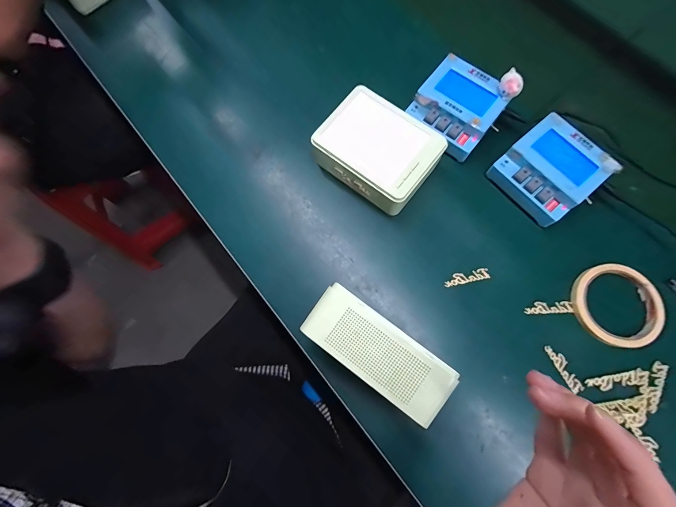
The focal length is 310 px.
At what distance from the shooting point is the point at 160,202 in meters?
1.260

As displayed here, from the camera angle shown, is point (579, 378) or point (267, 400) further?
point (267, 400)

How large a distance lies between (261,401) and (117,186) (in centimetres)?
114.5

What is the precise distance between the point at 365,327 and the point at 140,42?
0.595m

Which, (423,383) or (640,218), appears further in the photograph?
(640,218)

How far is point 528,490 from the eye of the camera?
0.183m

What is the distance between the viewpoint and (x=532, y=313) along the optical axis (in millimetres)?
371

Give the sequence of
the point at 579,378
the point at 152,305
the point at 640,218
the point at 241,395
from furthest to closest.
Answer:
1. the point at 152,305
2. the point at 241,395
3. the point at 640,218
4. the point at 579,378

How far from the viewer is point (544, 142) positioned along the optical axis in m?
0.380

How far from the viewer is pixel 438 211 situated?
41.3 centimetres

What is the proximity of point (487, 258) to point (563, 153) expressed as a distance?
0.499 feet

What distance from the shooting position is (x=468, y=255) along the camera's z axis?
1.294ft

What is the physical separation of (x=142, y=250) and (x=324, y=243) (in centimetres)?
88.9

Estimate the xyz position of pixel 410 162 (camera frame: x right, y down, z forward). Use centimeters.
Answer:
(8.5, -10.8, 37.0)

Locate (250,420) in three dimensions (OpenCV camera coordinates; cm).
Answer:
(-13.3, 25.5, 47.9)

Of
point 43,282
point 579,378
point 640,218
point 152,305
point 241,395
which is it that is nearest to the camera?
point 43,282

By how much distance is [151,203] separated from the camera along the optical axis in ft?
4.125

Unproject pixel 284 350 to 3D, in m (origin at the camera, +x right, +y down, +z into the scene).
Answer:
(-0.089, 0.162, 0.524)

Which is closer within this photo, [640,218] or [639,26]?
[640,218]

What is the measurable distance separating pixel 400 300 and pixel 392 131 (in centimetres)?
20.7

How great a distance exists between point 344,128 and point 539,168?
0.776ft

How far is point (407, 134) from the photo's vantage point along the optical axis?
0.380 meters

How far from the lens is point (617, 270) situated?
0.372 m
